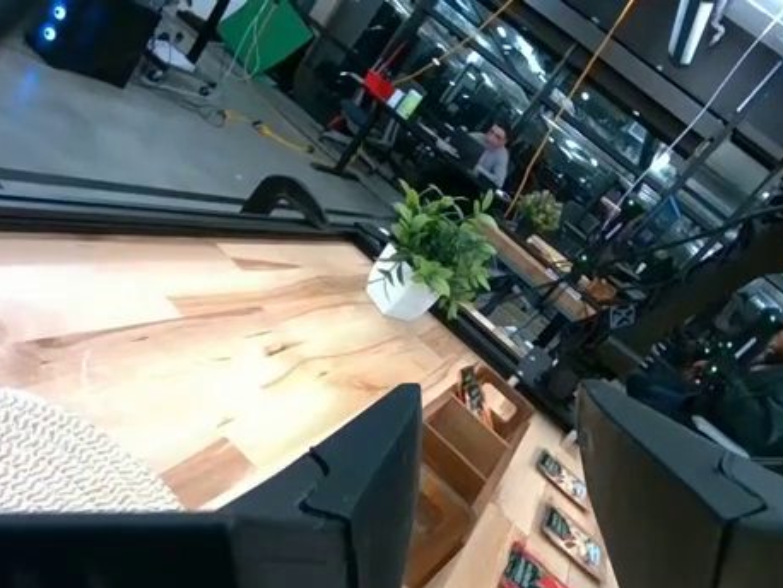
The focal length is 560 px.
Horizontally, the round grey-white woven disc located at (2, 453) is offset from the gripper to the left.
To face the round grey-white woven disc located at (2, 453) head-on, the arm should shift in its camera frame down.
